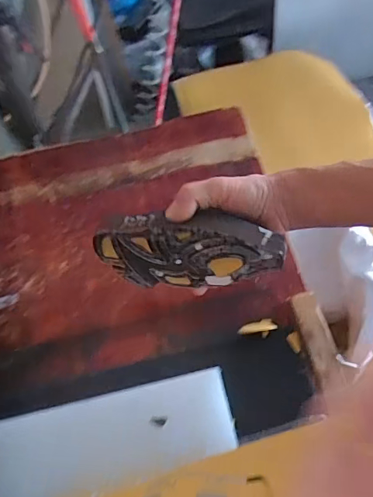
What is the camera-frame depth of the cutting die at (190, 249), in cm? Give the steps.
Edges: (96, 255), (286, 243)
Physical size parallel to the image plane ≈ 20.5 cm
Size in the image = √((286 − 96)² + (255 − 243)²) = 190 px
Focal length ≈ 440 px
Depth = focal length × physical size / size in the image = 440 × 20.5 / 190 = 47.5 cm
